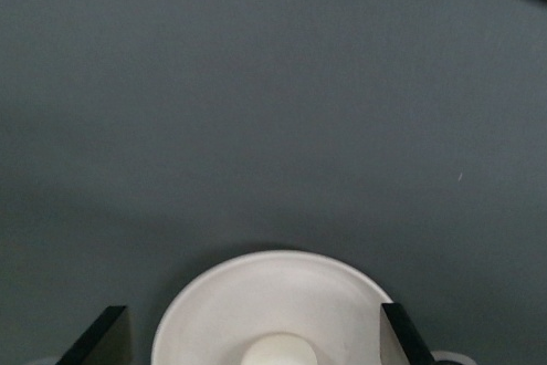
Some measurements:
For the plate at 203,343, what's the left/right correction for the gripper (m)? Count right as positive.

-0.054

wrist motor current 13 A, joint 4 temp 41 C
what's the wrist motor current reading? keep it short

13 A

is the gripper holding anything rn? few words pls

can't tell for sure from this view

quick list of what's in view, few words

round white object, black gripper fingers, dark grey surface

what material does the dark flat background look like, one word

fabric

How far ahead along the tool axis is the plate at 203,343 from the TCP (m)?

0.168

